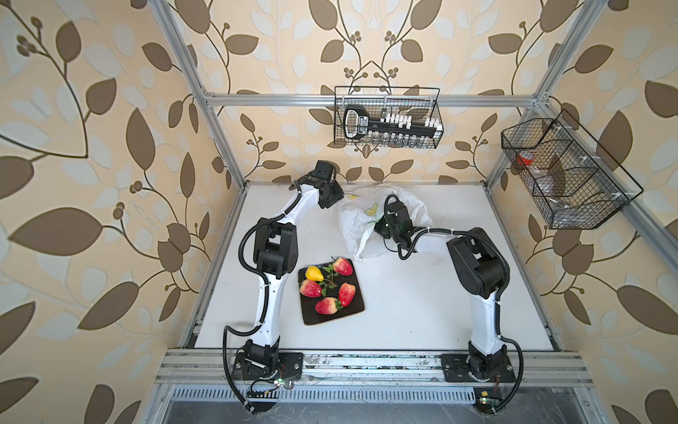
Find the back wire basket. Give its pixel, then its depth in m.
(367, 122), 0.853 m
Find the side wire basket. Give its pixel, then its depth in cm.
(575, 184), 74.3 cm
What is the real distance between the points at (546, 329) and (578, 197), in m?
0.425
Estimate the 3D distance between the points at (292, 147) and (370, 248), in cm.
54.3
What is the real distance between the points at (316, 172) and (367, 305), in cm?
47.2
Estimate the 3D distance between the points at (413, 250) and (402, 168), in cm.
54.2
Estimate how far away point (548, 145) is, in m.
0.857
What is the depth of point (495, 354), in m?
0.640
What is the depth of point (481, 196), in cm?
119.3
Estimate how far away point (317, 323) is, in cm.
82.4
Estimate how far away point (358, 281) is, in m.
0.916
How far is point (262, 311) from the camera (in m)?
0.631
